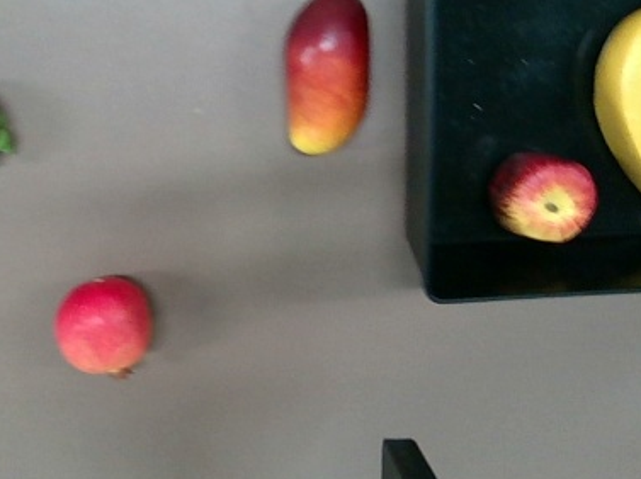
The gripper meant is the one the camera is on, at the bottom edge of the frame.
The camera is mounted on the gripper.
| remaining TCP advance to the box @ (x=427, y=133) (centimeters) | 28.3 |
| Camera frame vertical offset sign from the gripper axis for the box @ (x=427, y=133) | up |
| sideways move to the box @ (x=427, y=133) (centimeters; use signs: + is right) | 13.9 |
